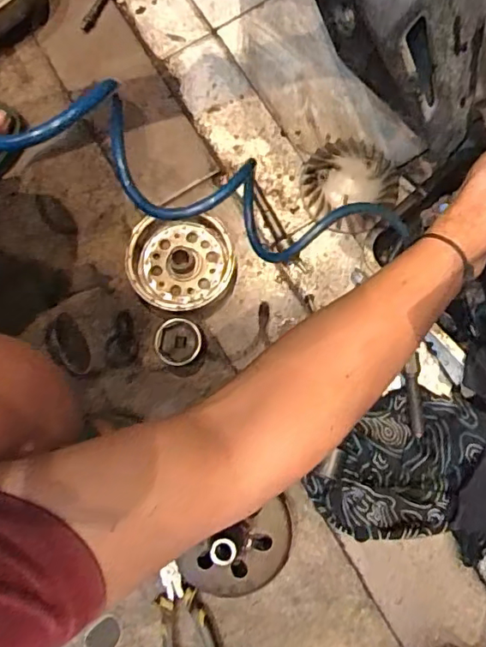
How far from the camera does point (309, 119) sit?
681 mm

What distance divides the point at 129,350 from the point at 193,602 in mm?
285

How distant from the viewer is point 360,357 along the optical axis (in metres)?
0.336

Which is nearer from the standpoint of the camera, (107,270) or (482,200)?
(482,200)

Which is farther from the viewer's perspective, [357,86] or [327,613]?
[357,86]

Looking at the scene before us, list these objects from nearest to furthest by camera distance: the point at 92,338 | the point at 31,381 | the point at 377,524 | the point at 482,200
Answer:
the point at 31,381, the point at 482,200, the point at 377,524, the point at 92,338

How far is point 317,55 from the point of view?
2.254 ft

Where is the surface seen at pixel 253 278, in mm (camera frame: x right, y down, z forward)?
(13, -55, 654)

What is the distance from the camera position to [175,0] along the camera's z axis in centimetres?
71.9

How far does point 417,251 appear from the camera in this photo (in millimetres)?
364

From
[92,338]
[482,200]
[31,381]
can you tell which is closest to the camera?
[31,381]

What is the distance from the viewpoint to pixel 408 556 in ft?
2.011

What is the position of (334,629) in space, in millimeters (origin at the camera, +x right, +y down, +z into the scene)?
(100, 331, 607)

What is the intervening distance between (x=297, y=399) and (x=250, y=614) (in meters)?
0.398

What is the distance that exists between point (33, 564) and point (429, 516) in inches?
18.41

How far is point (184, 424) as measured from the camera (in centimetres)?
31.4

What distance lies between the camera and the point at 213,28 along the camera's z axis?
2.325ft

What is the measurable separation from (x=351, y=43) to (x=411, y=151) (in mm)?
324

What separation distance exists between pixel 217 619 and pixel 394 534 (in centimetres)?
21.4

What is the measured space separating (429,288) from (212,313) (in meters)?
0.339

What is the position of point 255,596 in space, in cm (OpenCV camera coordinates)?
(1.4, 29.9, 61.6)

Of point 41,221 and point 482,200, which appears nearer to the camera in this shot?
point 482,200

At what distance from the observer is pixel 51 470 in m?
0.251
